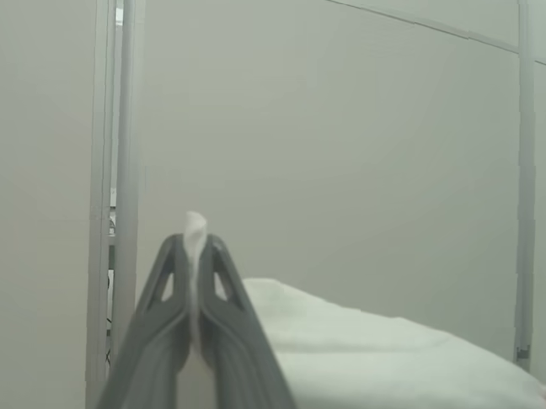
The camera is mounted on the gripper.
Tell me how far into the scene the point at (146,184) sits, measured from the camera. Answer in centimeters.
65.7 centimeters.

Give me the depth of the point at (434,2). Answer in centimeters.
95.9 centimeters.

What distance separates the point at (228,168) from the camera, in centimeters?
73.2 centimeters.

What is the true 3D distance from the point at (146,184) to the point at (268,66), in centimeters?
31.4 centimeters.

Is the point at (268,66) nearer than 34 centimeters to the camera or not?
No.

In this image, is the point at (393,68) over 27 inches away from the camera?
Yes.

